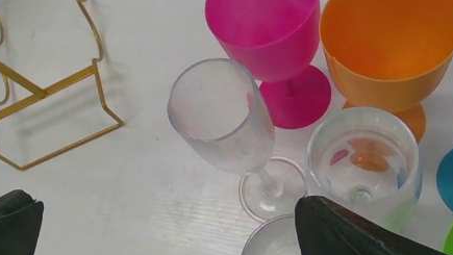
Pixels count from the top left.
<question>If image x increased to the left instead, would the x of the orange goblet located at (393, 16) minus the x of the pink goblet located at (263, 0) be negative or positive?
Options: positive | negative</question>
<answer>negative</answer>
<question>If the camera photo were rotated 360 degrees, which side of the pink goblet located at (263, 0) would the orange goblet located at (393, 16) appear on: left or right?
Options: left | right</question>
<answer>right</answer>
